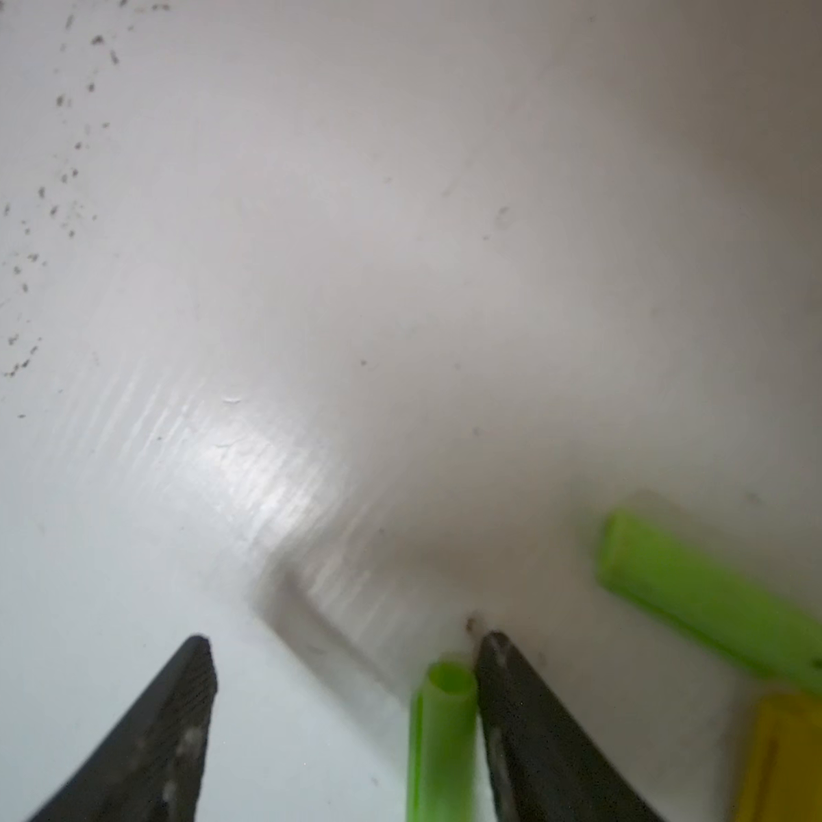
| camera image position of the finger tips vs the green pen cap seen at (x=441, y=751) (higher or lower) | higher |
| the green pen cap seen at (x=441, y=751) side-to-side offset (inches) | right by 0.8 |
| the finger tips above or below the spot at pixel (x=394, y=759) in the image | above |
